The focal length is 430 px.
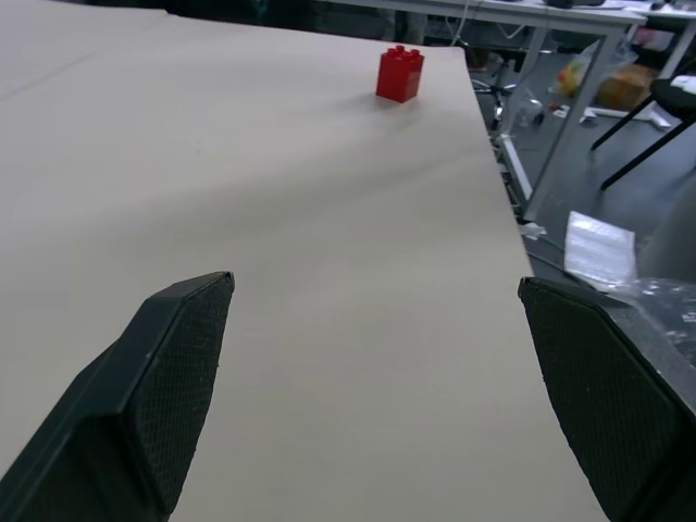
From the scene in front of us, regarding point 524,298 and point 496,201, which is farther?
point 496,201

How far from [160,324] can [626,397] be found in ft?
0.243

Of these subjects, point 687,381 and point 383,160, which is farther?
point 383,160

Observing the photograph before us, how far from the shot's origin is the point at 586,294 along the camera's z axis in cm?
8.2

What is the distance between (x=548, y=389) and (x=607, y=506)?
0.97 inches

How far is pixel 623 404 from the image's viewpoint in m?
0.065

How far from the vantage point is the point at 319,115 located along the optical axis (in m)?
0.385

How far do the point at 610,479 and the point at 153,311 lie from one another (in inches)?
3.15

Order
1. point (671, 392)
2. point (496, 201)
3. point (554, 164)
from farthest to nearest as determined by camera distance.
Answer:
point (554, 164)
point (496, 201)
point (671, 392)

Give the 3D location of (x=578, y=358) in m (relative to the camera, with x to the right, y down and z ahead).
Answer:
(0.042, 0.017, 0.077)

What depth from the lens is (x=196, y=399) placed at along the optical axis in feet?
0.249

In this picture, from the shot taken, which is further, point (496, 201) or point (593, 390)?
point (496, 201)

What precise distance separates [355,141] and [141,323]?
30.1cm

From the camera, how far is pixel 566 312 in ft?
0.268

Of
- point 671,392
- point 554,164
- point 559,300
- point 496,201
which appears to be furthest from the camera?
point 554,164

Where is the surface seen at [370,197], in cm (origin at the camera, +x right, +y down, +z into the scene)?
(1.5, -4.3, 28.1)

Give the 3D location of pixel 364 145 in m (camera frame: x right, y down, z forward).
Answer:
(0.014, -0.094, 0.344)

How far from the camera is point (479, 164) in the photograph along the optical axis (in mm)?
330

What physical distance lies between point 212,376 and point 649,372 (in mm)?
75

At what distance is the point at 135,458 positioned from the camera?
60mm

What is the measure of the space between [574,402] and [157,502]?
7.3cm

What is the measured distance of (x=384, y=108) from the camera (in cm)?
40.9

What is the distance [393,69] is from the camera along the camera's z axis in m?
0.416
